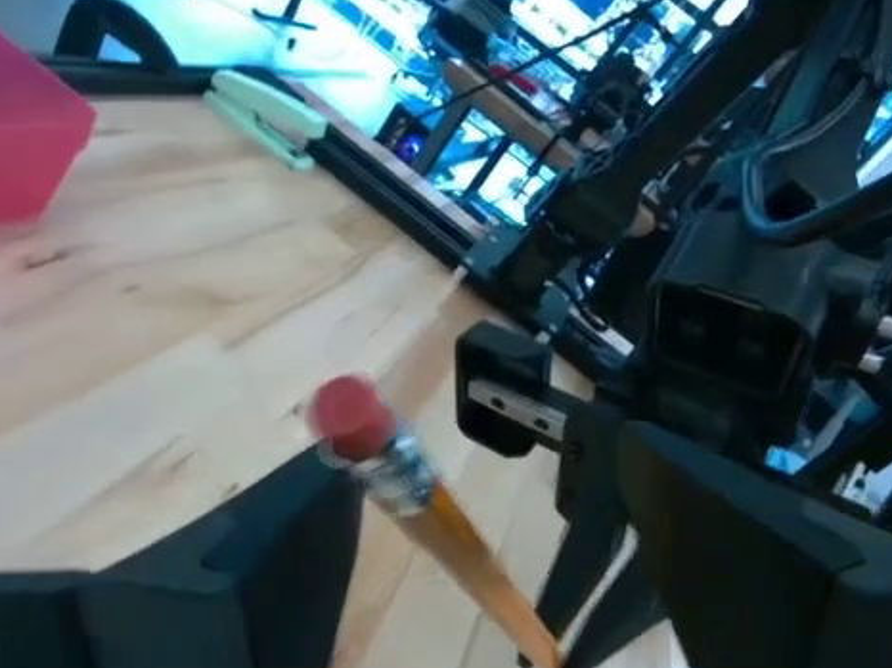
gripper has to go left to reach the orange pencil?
Yes.
